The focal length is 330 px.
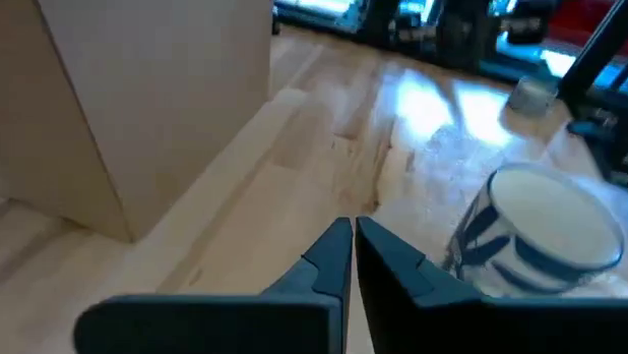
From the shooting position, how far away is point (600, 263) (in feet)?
0.594

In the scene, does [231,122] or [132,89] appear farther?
[231,122]

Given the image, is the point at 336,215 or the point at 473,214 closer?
the point at 473,214

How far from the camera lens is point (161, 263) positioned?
0.265 metres

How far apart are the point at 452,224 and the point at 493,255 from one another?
0.455 ft

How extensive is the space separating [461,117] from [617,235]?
12.65 inches

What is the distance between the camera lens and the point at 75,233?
27.3 cm

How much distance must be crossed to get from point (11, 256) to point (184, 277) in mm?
128

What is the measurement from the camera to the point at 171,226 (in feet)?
0.958

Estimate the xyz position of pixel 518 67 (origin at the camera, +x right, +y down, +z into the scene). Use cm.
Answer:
(38.1, -20.3, 60.1)

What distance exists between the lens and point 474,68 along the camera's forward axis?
1.955 ft

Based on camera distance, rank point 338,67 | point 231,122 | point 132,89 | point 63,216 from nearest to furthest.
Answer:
point 132,89 → point 63,216 → point 231,122 → point 338,67

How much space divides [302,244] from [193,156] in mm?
131

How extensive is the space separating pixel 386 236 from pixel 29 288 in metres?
0.275

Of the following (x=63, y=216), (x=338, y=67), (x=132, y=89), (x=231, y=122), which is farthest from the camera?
(x=338, y=67)

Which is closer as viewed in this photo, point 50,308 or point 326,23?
point 50,308

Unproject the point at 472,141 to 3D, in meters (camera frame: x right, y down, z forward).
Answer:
(0.221, -0.049, 0.454)

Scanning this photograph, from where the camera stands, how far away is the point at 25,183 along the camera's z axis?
254mm

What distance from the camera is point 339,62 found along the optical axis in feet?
1.881

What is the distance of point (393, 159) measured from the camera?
41.1 centimetres

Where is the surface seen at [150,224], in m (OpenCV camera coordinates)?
(-0.139, 0.041, 0.283)

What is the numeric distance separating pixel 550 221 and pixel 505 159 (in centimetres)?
26.0

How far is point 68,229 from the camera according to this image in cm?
27.5
